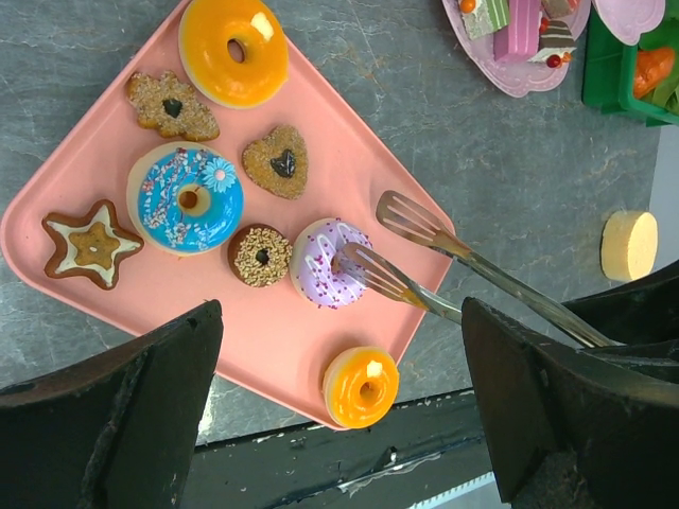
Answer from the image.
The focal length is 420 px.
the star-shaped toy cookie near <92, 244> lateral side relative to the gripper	Left
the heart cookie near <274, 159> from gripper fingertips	7 inches
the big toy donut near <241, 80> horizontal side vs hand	Left
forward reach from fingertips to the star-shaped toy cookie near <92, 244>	3 inches
